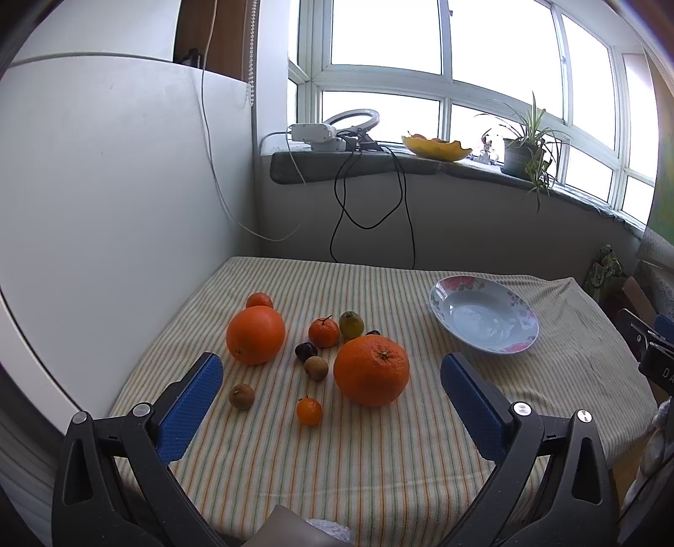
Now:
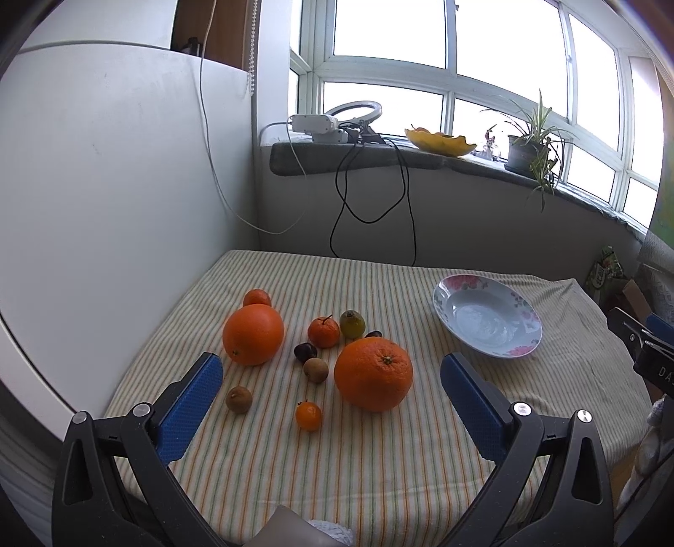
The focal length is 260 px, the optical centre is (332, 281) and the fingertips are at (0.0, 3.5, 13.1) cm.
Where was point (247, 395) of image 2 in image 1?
[250, 392]
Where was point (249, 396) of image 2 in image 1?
[251, 393]
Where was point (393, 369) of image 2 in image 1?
[390, 364]
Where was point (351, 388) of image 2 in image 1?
[349, 383]
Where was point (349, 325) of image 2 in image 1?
[348, 325]
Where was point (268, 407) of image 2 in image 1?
[269, 404]
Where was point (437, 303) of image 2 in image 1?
[433, 303]
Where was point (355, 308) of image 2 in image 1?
[354, 309]
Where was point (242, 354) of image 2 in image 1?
[245, 353]
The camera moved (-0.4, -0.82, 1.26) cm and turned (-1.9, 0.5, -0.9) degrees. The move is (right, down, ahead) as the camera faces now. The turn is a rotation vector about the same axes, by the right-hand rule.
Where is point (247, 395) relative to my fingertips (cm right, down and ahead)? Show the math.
In image 1: (250, 392)
Lens distortion: too large to triangulate
Depth ~ 21.9 cm
Right of the camera ~ -7.9 cm
Down from the camera ~ 10.8 cm
From the fingertips = (right, down, depth) - fingertips = (-7.9, 10.8, 21.9) - (0.0, 3.5, 13.1) = (-7.9, 7.3, 8.8) cm
Between the fingers? no
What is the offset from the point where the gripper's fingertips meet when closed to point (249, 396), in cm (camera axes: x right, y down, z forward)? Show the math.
In image 1: (251, 393)
Lens distortion: too large to triangulate
Depth ~ 22.1 cm
Right of the camera ~ -7.9 cm
Down from the camera ~ 11.0 cm
From the fingertips = (right, down, depth) - fingertips = (-7.9, 11.0, 22.1) - (0.0, 3.5, 13.1) = (-7.9, 7.5, 9.0) cm
Between the fingers? no
